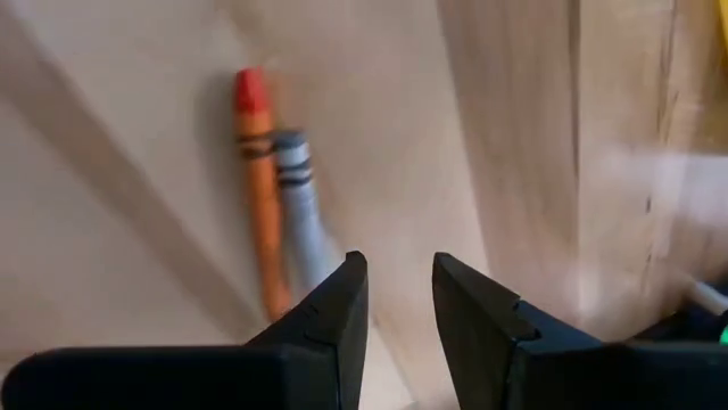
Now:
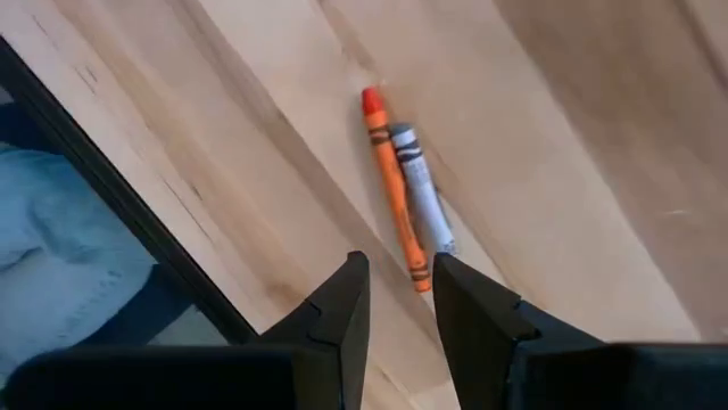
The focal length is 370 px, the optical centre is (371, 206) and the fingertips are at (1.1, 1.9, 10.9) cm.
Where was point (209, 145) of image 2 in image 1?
out of view
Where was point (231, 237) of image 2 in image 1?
out of view
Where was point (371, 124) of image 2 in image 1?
[245, 128]
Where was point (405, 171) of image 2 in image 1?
[286, 200]
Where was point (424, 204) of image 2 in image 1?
[305, 244]
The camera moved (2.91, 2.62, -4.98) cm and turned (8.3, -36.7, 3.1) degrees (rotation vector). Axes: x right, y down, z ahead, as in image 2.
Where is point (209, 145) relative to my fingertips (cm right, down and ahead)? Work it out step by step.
In image 1: out of view, so can't triangulate
Estimated depth ≈ 17.0 cm
Right of the camera = (x - centre x) × depth / focal length = (209 - 371) × 17.0 / 370 = -7.4 cm
Down from the camera = (y - centre y) × depth / focal length = (145 - 206) × 17.0 / 370 = -2.8 cm
From the fingertips = (right, down, depth) - fingertips = (-7.4, -2.8, 17.0) - (1.1, 1.9, 10.9) = (-8.5, -4.7, 6.1) cm
If I closed now, would that point be between the fingertips? no
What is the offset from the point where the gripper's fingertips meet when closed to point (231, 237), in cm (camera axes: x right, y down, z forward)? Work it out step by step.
In image 1: out of view, so can't triangulate
Estimated depth ≈ 18.6 cm
Right of the camera = (x - centre x) × depth / focal length = (231 - 371) × 18.6 / 370 = -7.0 cm
Down from the camera = (y - centre y) × depth / focal length = (237 - 206) × 18.6 / 370 = 1.6 cm
From the fingertips = (right, down, depth) - fingertips = (-7.0, 1.6, 18.6) - (1.1, 1.9, 10.9) = (-8.1, -0.3, 7.7) cm
If I closed now, would that point be between the fingertips? no
